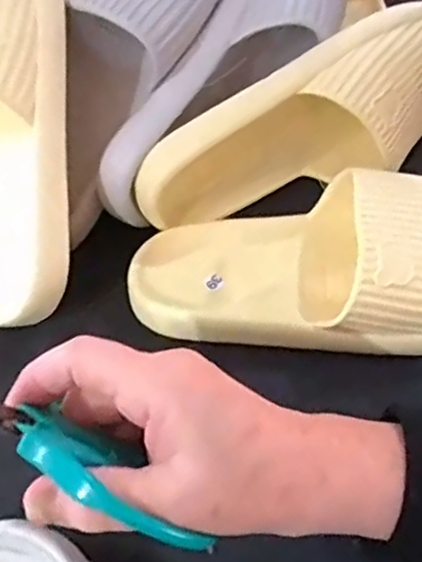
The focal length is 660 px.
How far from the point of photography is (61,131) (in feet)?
1.25

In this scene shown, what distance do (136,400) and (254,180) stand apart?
9.50 inches

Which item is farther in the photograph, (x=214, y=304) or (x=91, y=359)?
(x=214, y=304)

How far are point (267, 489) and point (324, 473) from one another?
23 mm

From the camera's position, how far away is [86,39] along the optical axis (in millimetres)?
436

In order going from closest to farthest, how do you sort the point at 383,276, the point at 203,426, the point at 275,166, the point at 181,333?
the point at 203,426 → the point at 383,276 → the point at 181,333 → the point at 275,166

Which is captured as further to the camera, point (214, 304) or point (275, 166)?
point (275, 166)

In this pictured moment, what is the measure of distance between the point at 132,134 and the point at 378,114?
0.15m

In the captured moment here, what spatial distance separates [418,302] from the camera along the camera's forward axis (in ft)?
1.15

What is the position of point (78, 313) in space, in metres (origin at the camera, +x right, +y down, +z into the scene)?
(-0.088, 0.022, 0.444)

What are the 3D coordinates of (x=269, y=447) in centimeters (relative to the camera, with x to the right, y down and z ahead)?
(2.3, 6.4, 25.7)

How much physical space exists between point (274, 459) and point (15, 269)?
0.686 ft

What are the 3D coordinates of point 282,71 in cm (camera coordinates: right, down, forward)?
(4.5, -13.1, 40.6)

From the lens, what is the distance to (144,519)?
0.800 ft

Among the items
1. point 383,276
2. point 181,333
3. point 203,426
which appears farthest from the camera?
point 181,333

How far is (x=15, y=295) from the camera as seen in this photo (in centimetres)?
39.4

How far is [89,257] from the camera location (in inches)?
17.61

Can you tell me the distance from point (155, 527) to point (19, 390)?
0.08 meters

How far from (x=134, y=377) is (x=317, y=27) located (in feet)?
0.84

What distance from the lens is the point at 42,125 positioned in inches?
14.59

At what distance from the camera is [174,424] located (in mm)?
253

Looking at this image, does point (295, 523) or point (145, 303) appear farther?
point (145, 303)

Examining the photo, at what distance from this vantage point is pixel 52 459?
0.24m
